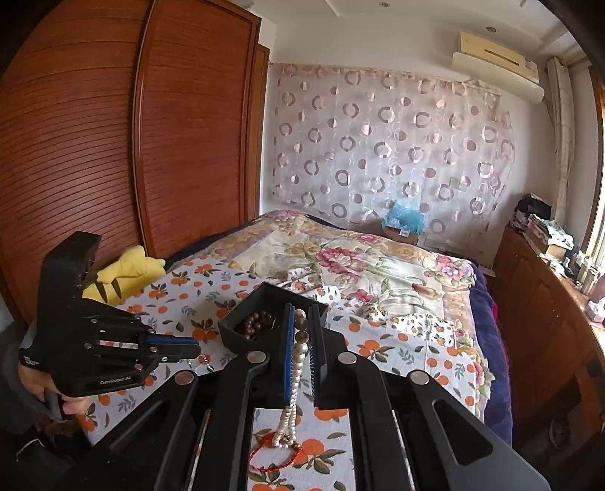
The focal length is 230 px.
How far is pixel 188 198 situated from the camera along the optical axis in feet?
3.40

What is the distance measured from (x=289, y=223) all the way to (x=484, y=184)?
1663mm

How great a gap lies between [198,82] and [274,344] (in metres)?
1.21

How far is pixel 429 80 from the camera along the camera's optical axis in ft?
4.30

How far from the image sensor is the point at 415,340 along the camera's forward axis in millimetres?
369

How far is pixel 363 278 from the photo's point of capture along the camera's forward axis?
1056 millimetres

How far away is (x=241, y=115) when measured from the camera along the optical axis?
1157mm

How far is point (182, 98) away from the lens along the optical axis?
0.77 metres

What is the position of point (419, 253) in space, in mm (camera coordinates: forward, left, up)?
(1276, -711, 7)

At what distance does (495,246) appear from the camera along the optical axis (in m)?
1.57

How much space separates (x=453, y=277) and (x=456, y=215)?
35.02 inches

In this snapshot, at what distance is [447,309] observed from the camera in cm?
86.8

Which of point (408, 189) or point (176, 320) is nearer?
point (176, 320)

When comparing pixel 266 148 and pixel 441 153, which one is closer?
pixel 441 153

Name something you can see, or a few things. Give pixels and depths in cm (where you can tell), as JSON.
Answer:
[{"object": "yellow plush toy", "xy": [125, 276], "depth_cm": 59.6}, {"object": "red cord", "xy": [272, 457]}, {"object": "pearl necklace", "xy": [299, 355]}, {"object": "wooden wardrobe", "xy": [114, 151], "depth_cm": 61.7}]

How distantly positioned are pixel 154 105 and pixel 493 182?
2.33 meters

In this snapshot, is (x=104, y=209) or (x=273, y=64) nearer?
(x=104, y=209)

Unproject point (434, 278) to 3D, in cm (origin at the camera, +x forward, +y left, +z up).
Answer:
(108.8, -70.6, -12.7)
